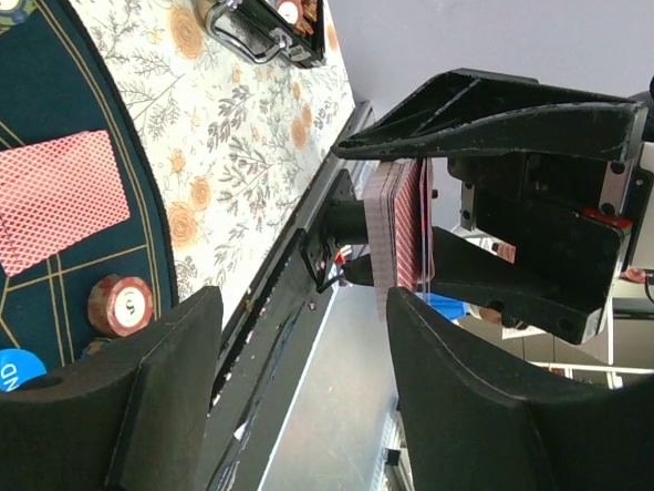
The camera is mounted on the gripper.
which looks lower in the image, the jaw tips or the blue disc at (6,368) the blue disc at (6,368)
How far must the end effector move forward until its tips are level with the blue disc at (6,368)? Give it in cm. around 2 cm
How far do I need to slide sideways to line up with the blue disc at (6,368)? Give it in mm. left by 161 mm
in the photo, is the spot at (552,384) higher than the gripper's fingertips no
